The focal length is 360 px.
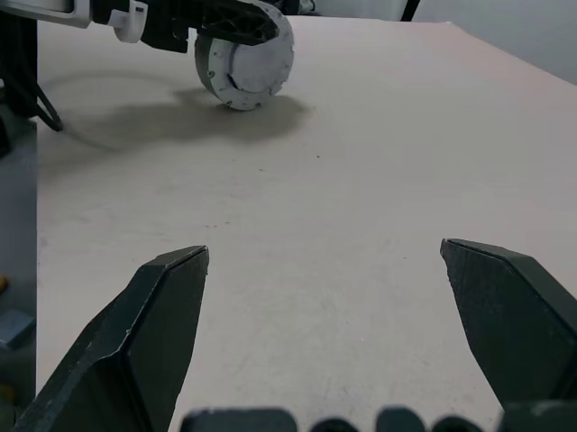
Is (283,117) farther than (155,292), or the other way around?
(283,117)

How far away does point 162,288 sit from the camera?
7.0cm

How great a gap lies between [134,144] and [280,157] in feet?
0.37

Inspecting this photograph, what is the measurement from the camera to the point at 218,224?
22.5cm

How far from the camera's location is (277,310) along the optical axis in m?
0.19

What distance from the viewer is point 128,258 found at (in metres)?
0.20

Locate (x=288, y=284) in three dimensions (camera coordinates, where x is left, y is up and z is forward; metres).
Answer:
(-0.003, -0.038, 0.201)

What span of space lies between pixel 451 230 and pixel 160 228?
20.1cm

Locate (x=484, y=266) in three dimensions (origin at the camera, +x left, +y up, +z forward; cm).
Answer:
(-4.7, -1.2, 8.2)

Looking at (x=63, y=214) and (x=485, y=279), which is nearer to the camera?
(x=485, y=279)

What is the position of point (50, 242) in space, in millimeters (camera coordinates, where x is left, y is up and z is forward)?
(131, -14, 197)

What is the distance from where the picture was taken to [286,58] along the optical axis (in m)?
0.31

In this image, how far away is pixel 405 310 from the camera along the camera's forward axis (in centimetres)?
20.0

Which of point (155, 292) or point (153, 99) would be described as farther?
point (153, 99)

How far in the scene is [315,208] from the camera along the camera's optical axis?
249 mm

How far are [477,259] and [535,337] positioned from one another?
22 mm

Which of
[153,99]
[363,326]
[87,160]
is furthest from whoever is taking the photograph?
[153,99]

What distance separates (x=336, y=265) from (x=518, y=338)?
14.6cm

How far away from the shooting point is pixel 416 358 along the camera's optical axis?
0.18 m

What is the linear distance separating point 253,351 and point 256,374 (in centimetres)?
1.1

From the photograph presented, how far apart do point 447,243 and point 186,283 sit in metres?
0.07

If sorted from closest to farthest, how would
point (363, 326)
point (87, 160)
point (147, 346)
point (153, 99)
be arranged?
point (147, 346), point (363, 326), point (87, 160), point (153, 99)

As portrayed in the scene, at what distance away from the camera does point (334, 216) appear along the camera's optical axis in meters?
0.25
